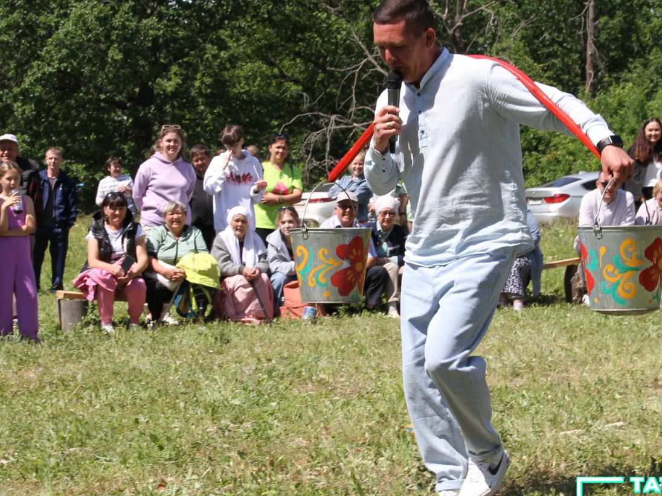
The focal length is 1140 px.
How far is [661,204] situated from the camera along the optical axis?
40.3 feet

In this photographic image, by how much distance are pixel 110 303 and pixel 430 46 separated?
24.3ft

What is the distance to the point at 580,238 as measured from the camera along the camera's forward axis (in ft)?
20.4

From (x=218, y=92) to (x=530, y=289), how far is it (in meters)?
26.3

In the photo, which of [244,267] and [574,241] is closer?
[244,267]

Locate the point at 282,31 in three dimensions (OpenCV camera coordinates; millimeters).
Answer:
(-1769, -8030, 42479)

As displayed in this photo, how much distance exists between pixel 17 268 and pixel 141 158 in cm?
2920

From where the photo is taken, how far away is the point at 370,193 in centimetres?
1334

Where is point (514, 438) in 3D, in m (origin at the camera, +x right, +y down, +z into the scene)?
(1.00, 1.04, 6.23)

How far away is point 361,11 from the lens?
41177 millimetres

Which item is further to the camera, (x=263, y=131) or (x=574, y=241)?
(x=263, y=131)

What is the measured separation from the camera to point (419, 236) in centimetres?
502

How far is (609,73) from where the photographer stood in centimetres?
4518

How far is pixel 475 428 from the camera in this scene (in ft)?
16.1

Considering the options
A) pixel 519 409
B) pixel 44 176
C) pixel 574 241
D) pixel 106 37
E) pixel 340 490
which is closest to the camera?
pixel 340 490

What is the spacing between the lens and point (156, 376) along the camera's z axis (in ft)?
27.9

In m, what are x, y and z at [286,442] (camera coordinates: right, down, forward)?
(-0.25, 1.09, 6.41)

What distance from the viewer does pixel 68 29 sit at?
3601 centimetres

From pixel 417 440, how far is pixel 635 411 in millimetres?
2240

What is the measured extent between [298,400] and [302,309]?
4.92 m

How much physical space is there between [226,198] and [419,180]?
7.94 m

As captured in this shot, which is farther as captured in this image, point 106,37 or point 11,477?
point 106,37

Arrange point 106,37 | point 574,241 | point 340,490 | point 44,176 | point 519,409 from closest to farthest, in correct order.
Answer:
point 340,490
point 519,409
point 44,176
point 574,241
point 106,37
